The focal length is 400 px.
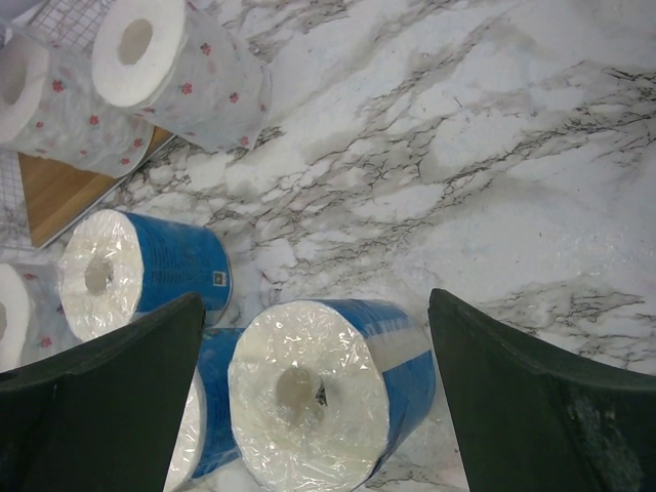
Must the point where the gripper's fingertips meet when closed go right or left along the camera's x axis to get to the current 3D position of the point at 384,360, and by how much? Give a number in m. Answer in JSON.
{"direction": "right", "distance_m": 0.036}

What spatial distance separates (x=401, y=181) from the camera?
325 mm

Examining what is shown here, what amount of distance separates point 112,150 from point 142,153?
3.5cm

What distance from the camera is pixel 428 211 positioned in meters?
0.31

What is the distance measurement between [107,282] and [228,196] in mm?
140

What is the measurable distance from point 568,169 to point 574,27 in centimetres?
10.4

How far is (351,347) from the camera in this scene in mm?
215

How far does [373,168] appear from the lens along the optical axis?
33.8 centimetres

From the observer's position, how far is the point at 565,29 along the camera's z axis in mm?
284

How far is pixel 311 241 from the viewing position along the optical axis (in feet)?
1.17

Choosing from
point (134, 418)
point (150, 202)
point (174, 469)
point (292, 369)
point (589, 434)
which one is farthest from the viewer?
point (150, 202)

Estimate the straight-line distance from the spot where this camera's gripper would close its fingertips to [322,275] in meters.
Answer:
0.20

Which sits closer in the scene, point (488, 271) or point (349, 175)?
point (488, 271)

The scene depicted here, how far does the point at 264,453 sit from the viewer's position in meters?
0.23

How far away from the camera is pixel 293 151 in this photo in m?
0.38

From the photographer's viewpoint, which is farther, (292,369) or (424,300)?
(424,300)

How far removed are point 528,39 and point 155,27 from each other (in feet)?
0.93

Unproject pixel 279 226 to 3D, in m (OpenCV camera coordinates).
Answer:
(-0.048, -0.020, 0.374)

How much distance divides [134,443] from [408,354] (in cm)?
18.4

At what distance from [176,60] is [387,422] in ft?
0.94

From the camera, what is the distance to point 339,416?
21.4 cm

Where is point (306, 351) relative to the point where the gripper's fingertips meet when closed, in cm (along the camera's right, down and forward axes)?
(-0.7, 3.8, 7.8)

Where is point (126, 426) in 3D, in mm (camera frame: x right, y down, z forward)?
(-47, 41, 92)

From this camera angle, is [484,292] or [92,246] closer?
[484,292]

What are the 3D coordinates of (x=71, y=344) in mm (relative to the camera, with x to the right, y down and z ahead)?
(-243, 91, 373)

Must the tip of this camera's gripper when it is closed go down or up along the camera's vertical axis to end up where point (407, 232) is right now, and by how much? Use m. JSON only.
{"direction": "up", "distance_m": 0.032}

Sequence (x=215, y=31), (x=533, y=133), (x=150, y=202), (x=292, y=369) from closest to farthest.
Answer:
(x=292, y=369), (x=533, y=133), (x=215, y=31), (x=150, y=202)
